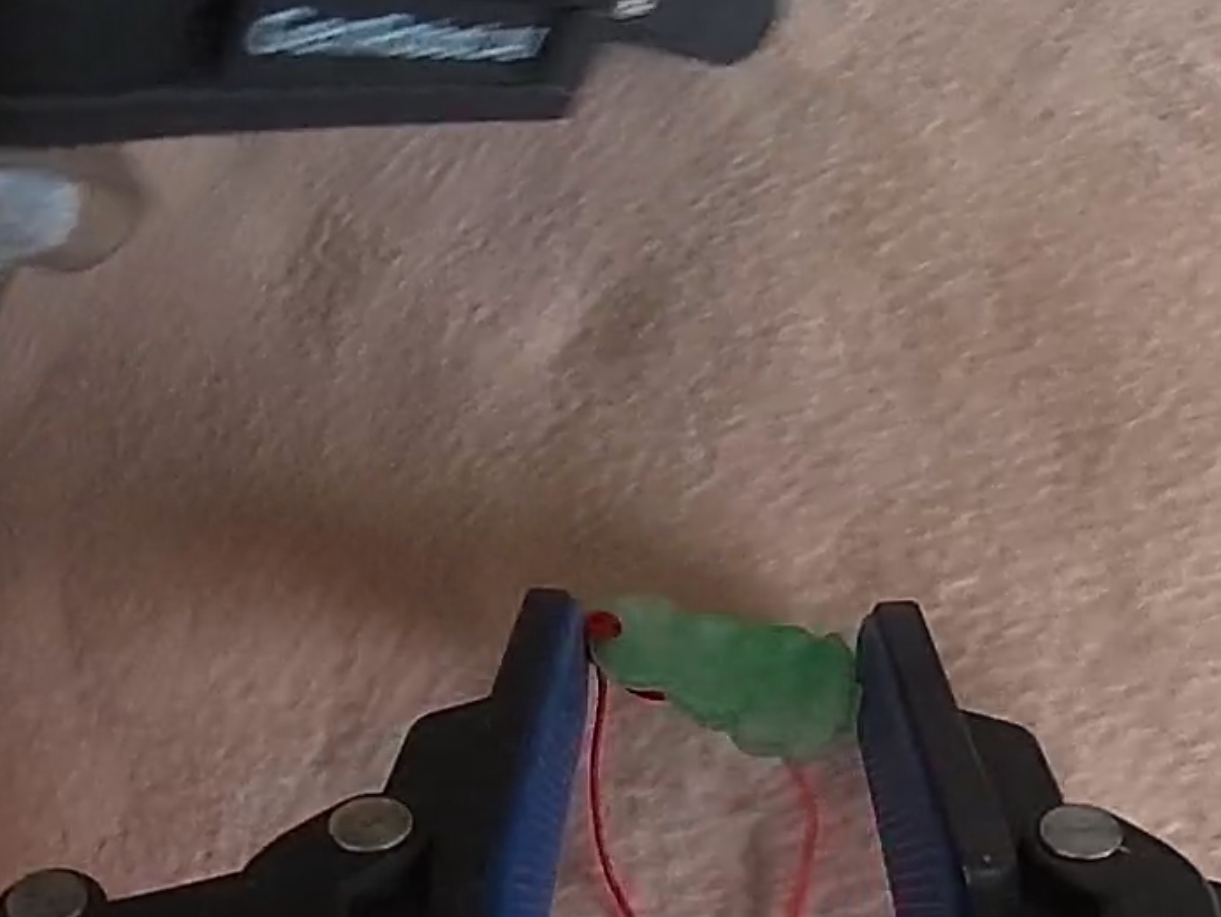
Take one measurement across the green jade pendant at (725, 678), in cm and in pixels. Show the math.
Physical span ≈ 1.4 cm
Opposite edges: (715, 733), (738, 615)
Apparent span = sqrt((738 - 715)^2 + (733 - 615)^2) = 120 px
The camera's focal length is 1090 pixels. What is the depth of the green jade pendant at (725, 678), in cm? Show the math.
Depth = focal length * physical span / apparent span = 1090 * 1.4 / 120 = 12.7 cm
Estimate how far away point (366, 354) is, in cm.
16.0
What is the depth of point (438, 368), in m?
0.158
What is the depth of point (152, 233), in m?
0.177
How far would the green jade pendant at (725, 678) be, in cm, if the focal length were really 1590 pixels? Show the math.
Depth = focal length * physical span / apparent span = 1590 * 1.4 / 120 = 18.6 cm
